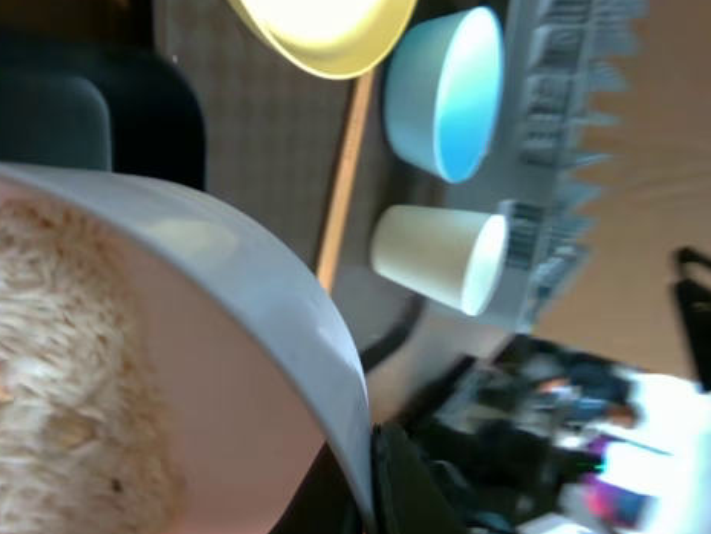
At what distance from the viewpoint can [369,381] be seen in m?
0.448

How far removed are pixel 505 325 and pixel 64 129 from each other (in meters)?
0.419

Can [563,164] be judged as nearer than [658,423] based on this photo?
Yes

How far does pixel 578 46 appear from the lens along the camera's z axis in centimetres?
40.4

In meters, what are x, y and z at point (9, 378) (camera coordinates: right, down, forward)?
(-0.072, 0.023, 0.103)

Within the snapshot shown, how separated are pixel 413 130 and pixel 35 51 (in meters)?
0.227

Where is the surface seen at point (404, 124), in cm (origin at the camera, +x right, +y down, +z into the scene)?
(3.3, -9.5, 33.2)

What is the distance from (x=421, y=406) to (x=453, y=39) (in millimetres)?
424

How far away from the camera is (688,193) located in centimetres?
83.1

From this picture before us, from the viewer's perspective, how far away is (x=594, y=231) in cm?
92.0

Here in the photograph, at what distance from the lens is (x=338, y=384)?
8.0 centimetres

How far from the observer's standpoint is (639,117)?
2.765 feet

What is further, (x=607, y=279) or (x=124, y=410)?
(x=607, y=279)

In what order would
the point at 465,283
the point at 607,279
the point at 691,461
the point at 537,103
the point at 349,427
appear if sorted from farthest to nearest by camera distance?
1. the point at 691,461
2. the point at 607,279
3. the point at 537,103
4. the point at 465,283
5. the point at 349,427

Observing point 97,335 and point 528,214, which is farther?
point 528,214

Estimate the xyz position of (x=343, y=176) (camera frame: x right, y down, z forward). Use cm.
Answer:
(-0.8, -5.8, 32.1)

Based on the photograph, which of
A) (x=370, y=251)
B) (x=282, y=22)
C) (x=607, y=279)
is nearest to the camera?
(x=282, y=22)

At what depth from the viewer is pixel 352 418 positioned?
7.6 cm

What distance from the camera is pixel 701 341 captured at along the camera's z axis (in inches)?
13.56

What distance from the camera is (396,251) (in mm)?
363

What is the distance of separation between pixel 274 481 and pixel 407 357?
0.399 metres

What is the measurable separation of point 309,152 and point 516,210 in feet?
0.794

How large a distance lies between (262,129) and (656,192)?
0.832 meters
